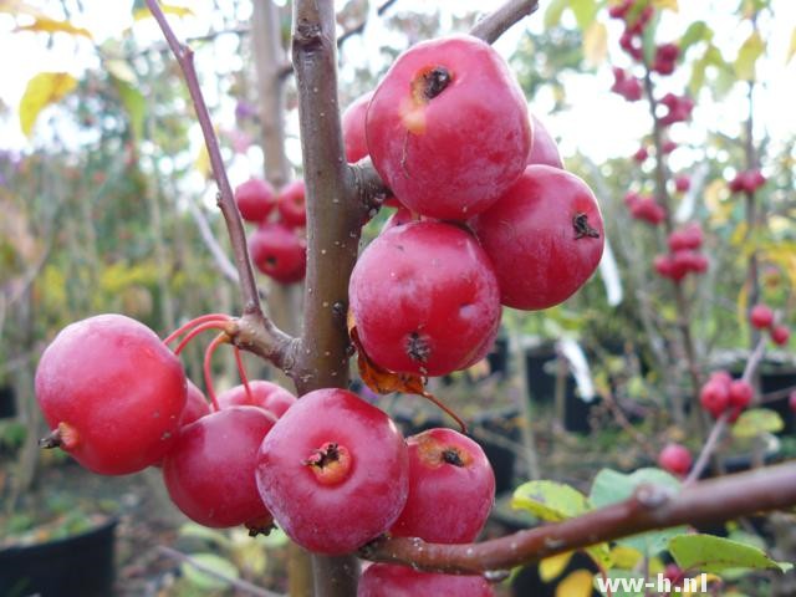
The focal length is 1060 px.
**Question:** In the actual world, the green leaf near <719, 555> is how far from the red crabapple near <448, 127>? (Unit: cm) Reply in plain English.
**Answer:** Between the green leaf near <719, 555> and the red crabapple near <448, 127>, the distance is 11.3 centimetres.

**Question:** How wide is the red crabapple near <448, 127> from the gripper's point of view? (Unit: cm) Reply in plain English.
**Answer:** Measured across, the red crabapple near <448, 127> comes to 3.2 centimetres.

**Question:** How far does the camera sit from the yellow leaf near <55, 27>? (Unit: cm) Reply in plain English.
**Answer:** The depth of the yellow leaf near <55, 27> is 36.9 centimetres.

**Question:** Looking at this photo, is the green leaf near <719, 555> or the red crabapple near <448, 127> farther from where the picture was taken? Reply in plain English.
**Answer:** For the green leaf near <719, 555> versus the red crabapple near <448, 127>, the deeper object is the green leaf.

